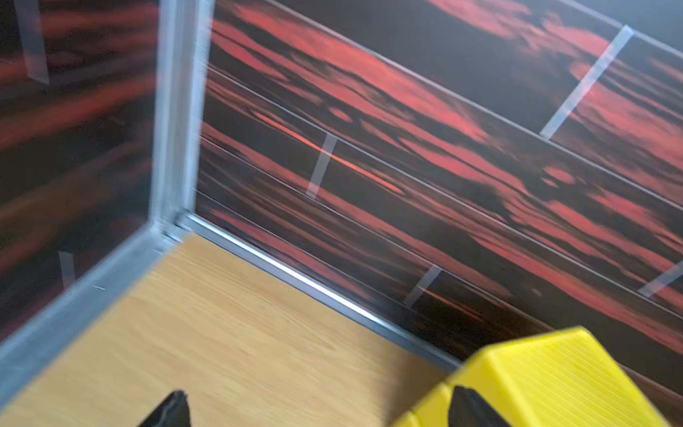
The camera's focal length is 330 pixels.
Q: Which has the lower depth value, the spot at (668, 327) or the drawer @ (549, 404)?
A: The drawer @ (549, 404).
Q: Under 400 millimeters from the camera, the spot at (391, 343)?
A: Nope.
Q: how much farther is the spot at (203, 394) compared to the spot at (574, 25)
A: ~89 millimeters.
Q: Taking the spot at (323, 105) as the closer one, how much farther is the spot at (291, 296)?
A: ~151 millimeters.
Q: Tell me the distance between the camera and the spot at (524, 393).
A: ~319 millimeters.
